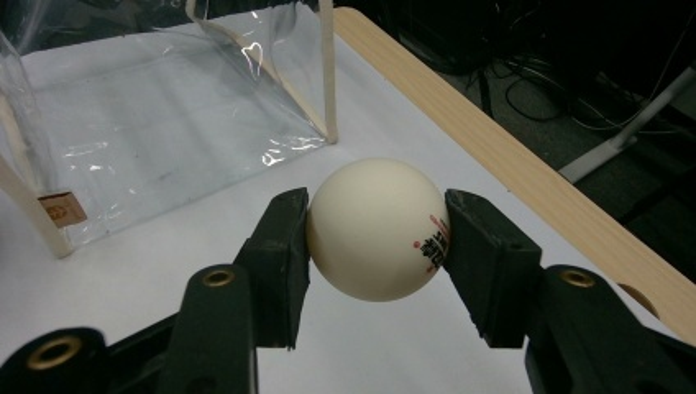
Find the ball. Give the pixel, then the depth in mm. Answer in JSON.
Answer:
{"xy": [375, 227], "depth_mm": 80}

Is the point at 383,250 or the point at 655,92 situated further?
the point at 655,92

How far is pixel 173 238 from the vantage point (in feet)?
0.914

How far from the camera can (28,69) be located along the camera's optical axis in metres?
0.365

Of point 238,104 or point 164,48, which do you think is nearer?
point 238,104

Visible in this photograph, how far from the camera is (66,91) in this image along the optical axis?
359 millimetres

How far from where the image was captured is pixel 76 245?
0.266 meters

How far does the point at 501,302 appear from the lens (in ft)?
0.236

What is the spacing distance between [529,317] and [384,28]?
159.5 centimetres

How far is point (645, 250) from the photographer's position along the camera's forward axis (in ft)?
1.177

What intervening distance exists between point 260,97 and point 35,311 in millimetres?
266

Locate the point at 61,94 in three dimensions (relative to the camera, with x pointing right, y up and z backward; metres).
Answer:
(-0.287, 0.102, -0.355)

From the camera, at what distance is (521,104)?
1.510 meters

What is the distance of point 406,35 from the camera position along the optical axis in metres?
1.646

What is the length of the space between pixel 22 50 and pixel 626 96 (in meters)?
1.957

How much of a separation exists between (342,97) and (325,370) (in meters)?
0.288

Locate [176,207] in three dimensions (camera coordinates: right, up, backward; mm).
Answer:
(-142, -9, -296)

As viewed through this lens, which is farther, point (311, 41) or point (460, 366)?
point (311, 41)
